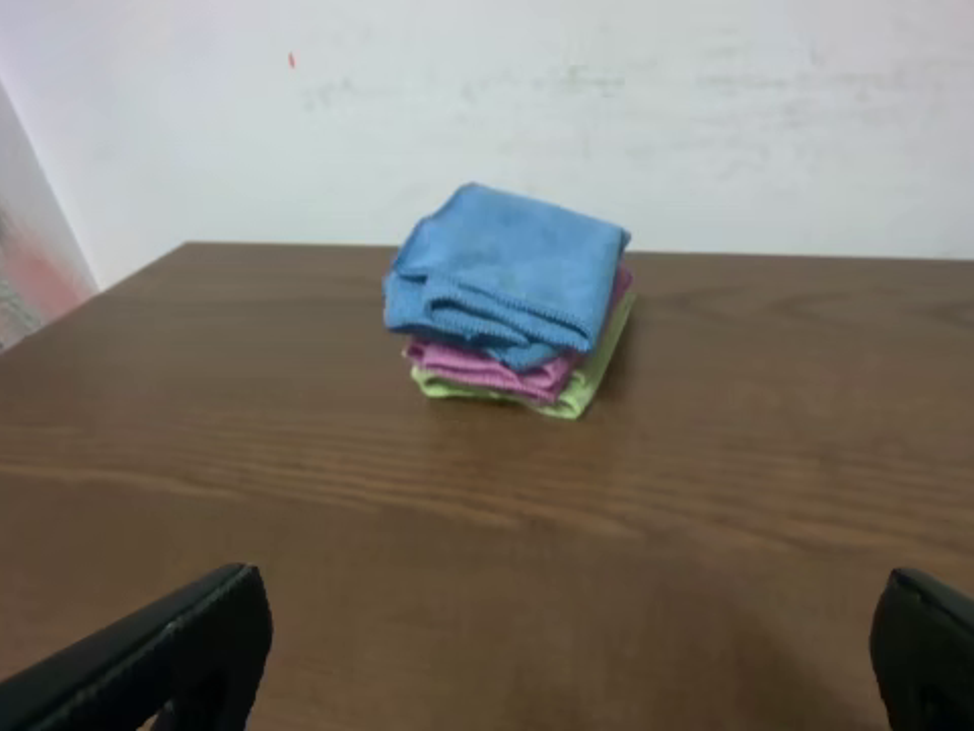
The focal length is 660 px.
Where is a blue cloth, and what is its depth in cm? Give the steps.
Position in the image: (500, 283)
Opposite edges: (404, 245), (605, 310)
Apparent size = √((605 - 404)² + (310 - 245)²) = 211 px
Actual size ≈ 12.7 cm
Depth = focal length · actual size / apparent size = 660 · 12.7 / 211 = 39.7 cm
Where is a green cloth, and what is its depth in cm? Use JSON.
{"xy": [585, 378], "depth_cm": 40.6}
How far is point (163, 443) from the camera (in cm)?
40.6
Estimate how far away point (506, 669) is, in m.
0.266
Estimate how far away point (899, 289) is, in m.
0.528
